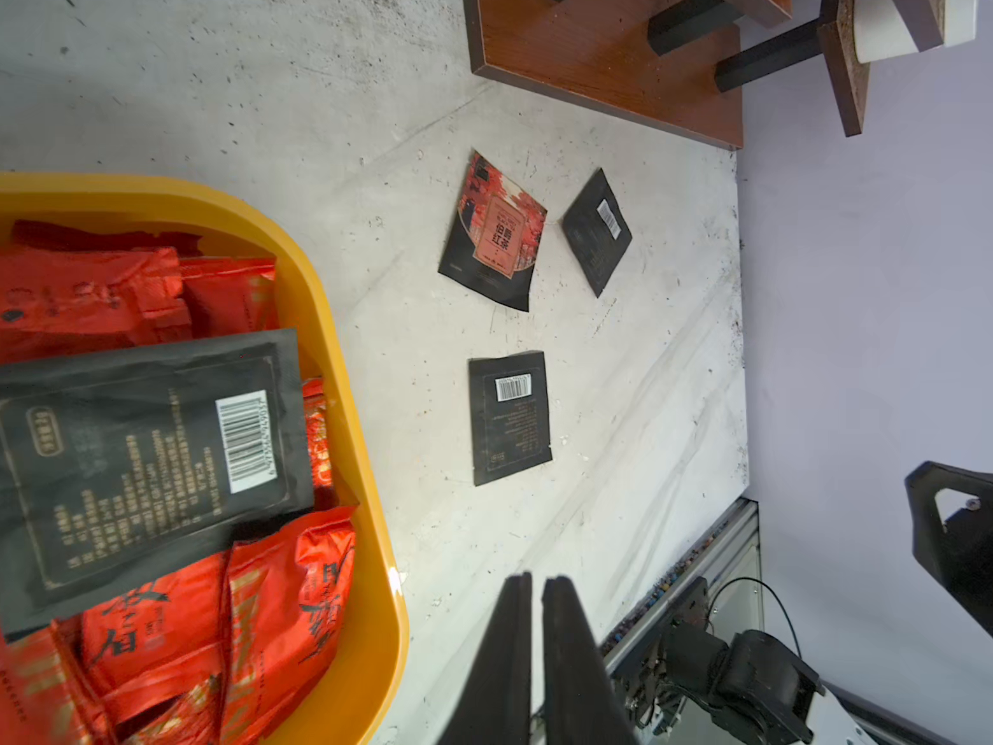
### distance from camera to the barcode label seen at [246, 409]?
about 0.163 metres

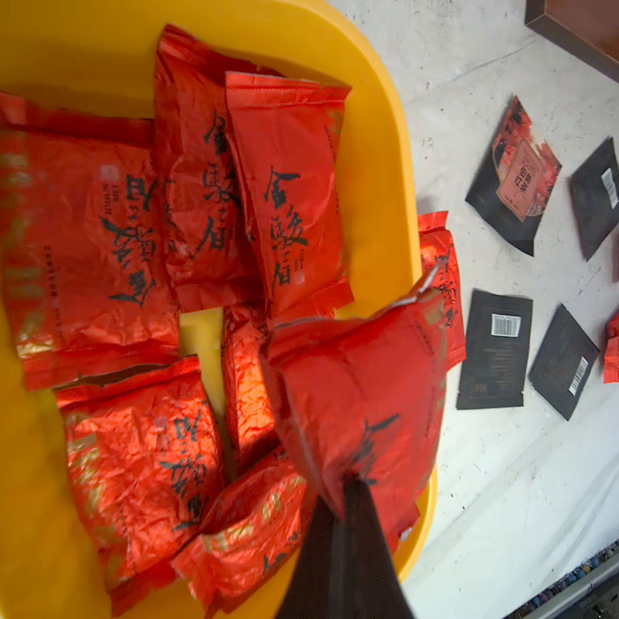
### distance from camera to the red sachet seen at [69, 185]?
about 0.125 metres

